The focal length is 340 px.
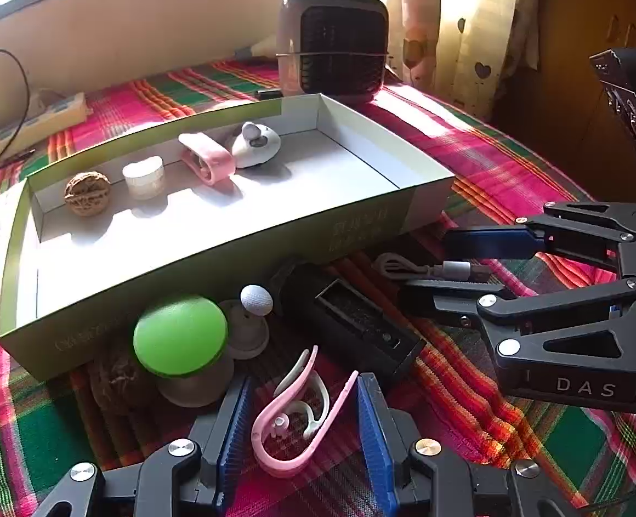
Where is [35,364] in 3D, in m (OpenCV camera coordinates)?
(-0.115, 0.039, 0.097)

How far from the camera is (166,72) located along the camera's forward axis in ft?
1.50

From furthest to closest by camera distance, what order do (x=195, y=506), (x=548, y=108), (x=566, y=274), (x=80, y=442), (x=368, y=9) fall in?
(x=548, y=108), (x=368, y=9), (x=566, y=274), (x=80, y=442), (x=195, y=506)

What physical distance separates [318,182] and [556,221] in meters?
0.15

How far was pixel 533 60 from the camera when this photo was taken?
2.369ft

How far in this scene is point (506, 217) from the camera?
230 millimetres

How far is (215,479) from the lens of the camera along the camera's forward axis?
63 millimetres

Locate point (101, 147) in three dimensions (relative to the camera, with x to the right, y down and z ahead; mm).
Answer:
(-146, -81, 190)

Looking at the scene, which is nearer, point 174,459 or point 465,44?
point 174,459

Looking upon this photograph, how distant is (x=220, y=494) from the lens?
60 millimetres

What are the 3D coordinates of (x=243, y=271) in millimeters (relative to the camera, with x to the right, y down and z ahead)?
(-31, 5, 138)

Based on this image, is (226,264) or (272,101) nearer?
(226,264)

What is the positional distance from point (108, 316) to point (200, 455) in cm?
7.0

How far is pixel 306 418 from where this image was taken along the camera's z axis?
113 millimetres

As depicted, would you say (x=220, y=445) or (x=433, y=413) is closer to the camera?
(x=220, y=445)

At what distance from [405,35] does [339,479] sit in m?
0.57

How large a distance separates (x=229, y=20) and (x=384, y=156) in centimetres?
46.0

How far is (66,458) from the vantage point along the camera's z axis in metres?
0.09

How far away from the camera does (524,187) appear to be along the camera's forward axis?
275 millimetres

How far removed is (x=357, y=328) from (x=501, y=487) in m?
0.08

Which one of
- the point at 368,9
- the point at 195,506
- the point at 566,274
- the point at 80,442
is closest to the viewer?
the point at 195,506

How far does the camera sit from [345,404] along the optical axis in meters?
0.12

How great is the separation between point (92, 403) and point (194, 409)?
0.05m
